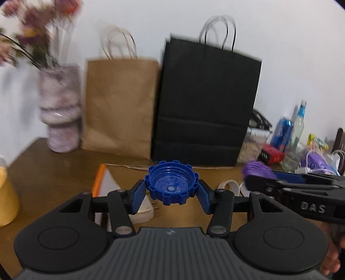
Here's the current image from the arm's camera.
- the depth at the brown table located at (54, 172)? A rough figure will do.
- 0.32 meters.
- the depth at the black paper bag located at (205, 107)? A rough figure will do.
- 0.39 meters.
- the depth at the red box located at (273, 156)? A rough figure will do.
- 0.50 meters.
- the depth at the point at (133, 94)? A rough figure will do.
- 0.39 meters.
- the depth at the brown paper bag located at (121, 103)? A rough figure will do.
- 0.40 meters.
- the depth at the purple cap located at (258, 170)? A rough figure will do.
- 0.18 meters.
